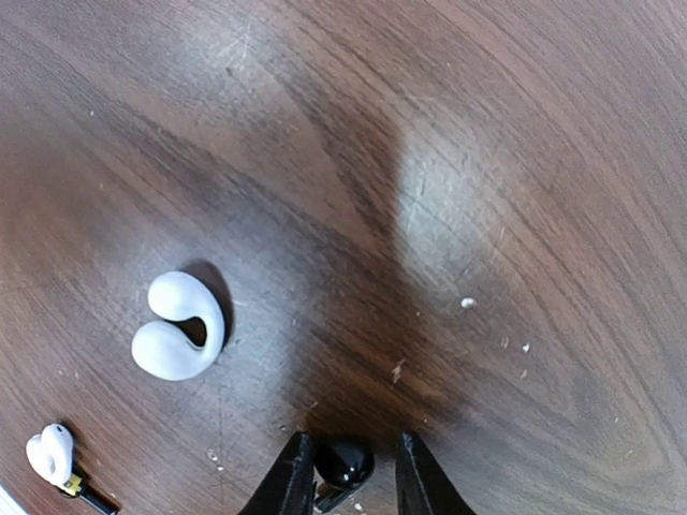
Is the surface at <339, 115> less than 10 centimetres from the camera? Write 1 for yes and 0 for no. 1
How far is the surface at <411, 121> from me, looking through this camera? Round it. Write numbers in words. eight centimetres
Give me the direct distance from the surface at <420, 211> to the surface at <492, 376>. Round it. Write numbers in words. five centimetres
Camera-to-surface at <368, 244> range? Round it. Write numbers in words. eight centimetres
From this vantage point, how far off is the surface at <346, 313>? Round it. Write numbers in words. nine centimetres
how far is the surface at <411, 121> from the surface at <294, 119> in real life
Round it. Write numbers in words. three centimetres
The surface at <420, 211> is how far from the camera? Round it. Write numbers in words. eight centimetres
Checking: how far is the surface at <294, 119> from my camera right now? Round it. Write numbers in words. eight centimetres
